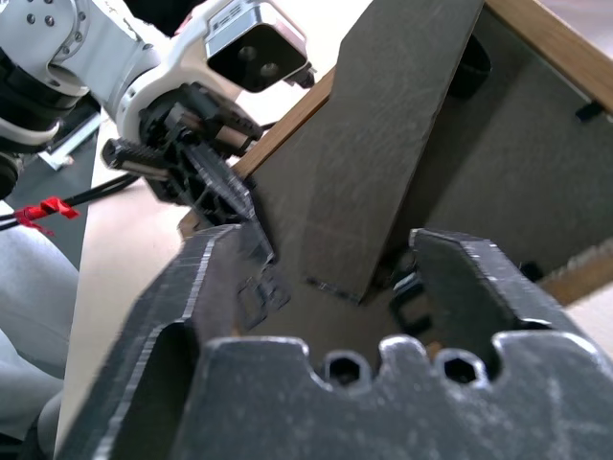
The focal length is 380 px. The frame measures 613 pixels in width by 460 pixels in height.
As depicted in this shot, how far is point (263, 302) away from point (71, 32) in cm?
17.6

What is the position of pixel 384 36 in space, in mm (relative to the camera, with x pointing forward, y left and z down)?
(120, -27, -62)

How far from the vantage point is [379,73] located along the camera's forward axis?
0.12 metres

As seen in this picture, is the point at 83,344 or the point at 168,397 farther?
the point at 83,344

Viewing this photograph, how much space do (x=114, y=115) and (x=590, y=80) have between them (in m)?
0.21

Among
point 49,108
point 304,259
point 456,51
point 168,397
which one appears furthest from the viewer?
point 49,108

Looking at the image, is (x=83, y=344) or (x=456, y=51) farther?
(x=83, y=344)

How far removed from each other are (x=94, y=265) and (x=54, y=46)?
0.587ft

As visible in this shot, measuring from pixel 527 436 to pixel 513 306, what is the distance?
0.074ft

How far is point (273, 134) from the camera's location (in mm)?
162

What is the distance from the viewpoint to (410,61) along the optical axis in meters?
0.12

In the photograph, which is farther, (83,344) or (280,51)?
(83,344)

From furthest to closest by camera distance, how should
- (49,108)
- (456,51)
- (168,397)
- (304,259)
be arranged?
1. (49,108)
2. (304,259)
3. (456,51)
4. (168,397)

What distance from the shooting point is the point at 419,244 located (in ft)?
0.34

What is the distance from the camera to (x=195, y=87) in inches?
7.19

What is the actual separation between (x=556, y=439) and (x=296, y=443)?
32 millimetres

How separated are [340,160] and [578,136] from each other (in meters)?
0.07

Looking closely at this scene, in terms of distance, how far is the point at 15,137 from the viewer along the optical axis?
0.819 ft

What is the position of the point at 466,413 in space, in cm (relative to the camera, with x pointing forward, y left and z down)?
(4.9, -2.2, 2.4)

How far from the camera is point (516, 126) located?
114 mm

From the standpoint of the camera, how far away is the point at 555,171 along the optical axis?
109mm

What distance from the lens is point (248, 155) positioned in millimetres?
169

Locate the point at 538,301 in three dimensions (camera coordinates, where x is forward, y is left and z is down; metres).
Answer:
(0.064, -0.041, 0.012)
